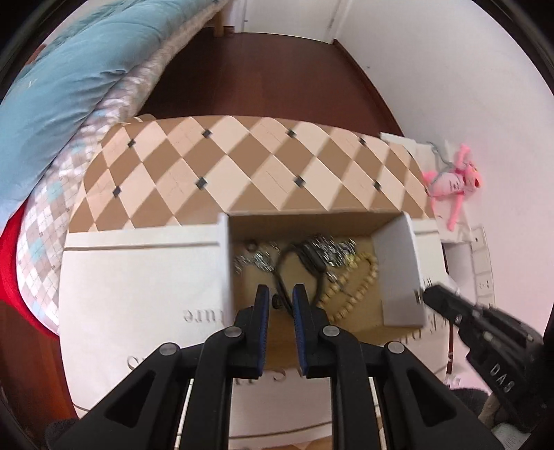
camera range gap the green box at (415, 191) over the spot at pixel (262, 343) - Not in frame.
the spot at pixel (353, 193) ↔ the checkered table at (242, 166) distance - 5.9 inches.
